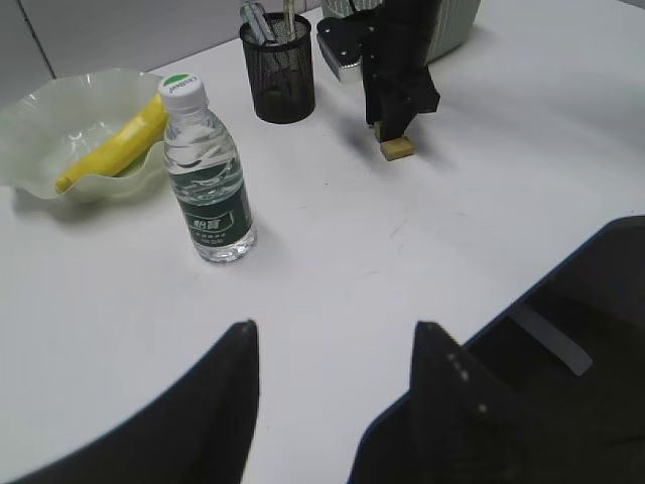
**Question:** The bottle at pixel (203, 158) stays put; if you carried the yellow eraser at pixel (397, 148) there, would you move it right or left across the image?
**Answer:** left

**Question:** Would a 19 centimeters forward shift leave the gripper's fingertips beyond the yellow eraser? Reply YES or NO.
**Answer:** NO

